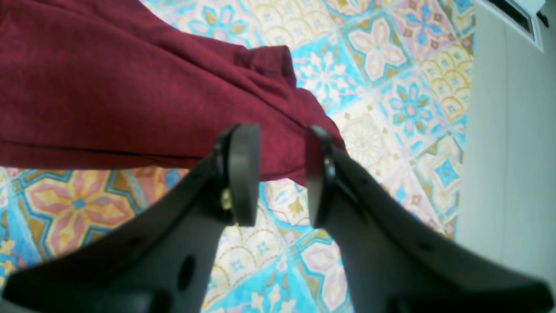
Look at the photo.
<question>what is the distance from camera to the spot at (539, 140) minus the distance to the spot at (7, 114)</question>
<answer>7 inches</answer>
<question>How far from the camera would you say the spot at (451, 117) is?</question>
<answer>13 inches</answer>
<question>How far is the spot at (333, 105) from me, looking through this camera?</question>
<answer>11 inches</answer>
